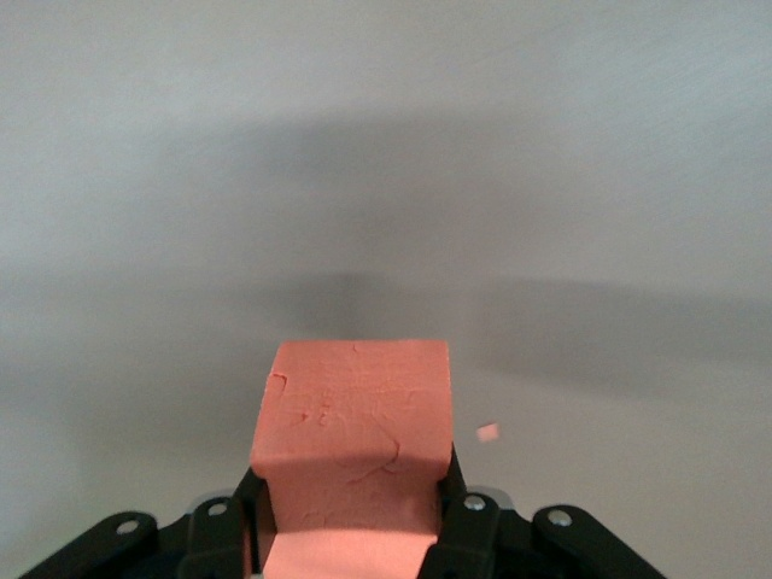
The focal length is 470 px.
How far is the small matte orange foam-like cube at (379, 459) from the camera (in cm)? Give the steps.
True size: about 5.9 cm
Edge pixels: (251, 459), (449, 459)
Size in pixels = 449 - 251 = 198 px
Depth = focal length * true size / size in pixels = 470 * 5.9 / 198 = 14.0 cm
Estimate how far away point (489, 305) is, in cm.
28.5
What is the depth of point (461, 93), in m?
0.248
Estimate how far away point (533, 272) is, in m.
0.271
